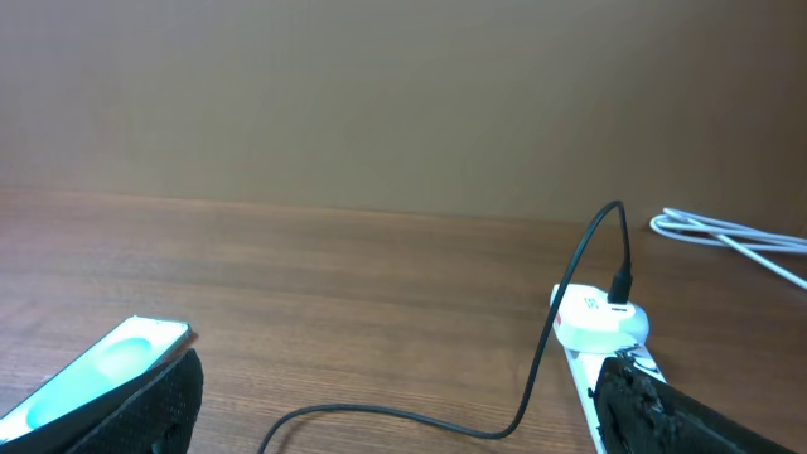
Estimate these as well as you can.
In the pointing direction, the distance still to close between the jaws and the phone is 21.1 centimetres.
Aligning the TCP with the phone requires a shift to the left.
